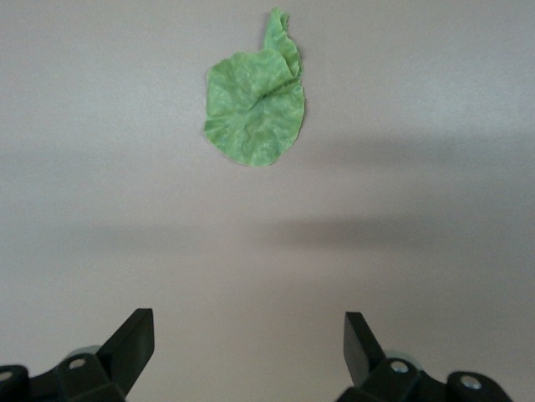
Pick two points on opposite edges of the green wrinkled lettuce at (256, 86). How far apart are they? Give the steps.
Actual span: about 9.6 cm
Edge pixels: (208, 83), (302, 89)
Span in pixels = sqrt((302 - 208)^2 + (89 - 83)^2) = 94 px
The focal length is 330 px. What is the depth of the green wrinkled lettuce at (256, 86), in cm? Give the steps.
Depth = focal length * actual span / span in pixels = 330 * 9.6 / 94 = 33.7 cm
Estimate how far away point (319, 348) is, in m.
0.401
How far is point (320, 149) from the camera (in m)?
0.347
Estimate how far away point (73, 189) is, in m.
0.369
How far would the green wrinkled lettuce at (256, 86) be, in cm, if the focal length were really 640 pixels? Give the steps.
Depth = focal length * actual span / span in pixels = 640 * 9.6 / 94 = 65.4 cm
